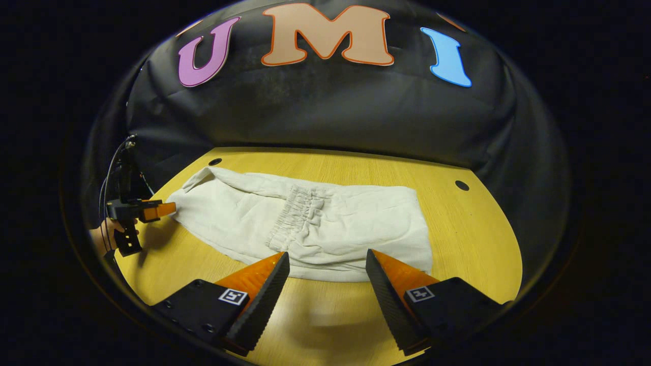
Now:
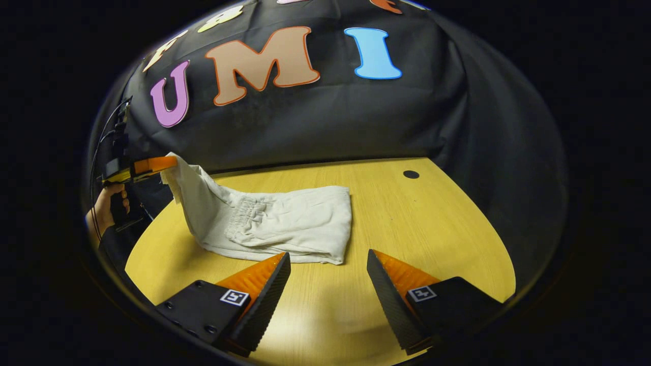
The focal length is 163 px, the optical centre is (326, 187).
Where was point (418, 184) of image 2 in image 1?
[469, 197]
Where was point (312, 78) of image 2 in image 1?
[386, 61]
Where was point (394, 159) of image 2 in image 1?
[444, 165]
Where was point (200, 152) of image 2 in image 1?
[225, 118]
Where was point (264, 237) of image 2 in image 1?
[337, 251]
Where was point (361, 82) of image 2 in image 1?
[434, 80]
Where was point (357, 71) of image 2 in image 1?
[432, 68]
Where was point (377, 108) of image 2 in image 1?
[444, 110]
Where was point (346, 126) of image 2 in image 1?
[411, 121]
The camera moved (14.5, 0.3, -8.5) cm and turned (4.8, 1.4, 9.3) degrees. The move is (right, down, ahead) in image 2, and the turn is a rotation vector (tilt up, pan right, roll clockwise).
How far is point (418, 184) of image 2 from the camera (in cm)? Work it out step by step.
In image 1: (469, 197)
Lens distortion: too large to triangulate
Depth by eye ≈ 44.4 cm
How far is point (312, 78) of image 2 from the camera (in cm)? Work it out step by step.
In image 1: (386, 61)
Lens distortion: too large to triangulate
Depth by eye ≈ 41.9 cm
